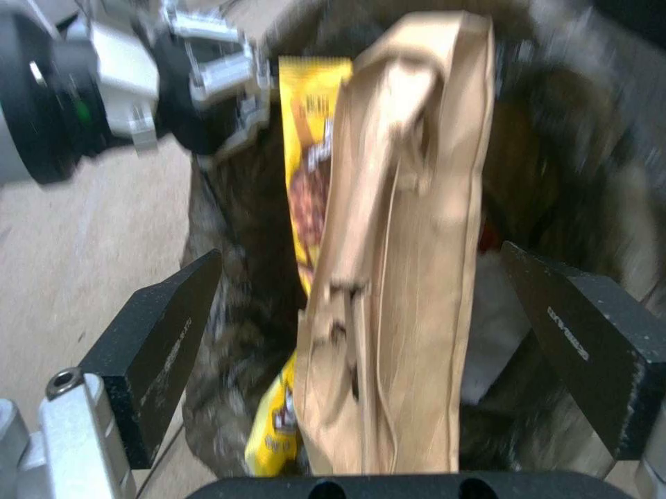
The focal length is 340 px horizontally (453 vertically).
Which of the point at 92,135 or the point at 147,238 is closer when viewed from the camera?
the point at 92,135

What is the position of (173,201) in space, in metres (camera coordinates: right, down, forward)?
(-0.500, -0.113, 1.033)

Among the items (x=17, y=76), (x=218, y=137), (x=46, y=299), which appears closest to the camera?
(x=17, y=76)

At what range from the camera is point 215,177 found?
246mm

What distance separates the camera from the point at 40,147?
175 mm

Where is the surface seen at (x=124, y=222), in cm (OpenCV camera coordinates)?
(-66.8, -6.7, 105.8)

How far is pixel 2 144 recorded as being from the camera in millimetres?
169

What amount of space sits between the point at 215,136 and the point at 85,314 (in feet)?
3.033

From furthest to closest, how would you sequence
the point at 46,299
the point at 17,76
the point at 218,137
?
the point at 46,299 → the point at 218,137 → the point at 17,76

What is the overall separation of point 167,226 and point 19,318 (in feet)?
1.555

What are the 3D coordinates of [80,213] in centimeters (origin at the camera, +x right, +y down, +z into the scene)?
(-89.2, -9.5, 116.3)

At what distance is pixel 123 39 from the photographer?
0.190 meters

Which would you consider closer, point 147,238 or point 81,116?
point 81,116

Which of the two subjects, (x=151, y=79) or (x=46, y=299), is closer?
(x=151, y=79)

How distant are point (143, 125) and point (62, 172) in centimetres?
4.9

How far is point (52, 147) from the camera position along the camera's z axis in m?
0.178

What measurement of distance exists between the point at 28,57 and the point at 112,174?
126.7 centimetres

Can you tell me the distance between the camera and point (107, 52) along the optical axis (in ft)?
0.597

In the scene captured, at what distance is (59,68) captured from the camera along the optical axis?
6.91 inches

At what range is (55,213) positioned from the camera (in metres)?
1.218

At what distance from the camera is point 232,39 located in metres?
0.226

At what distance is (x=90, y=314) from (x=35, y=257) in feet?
1.386

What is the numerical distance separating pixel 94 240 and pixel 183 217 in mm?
333
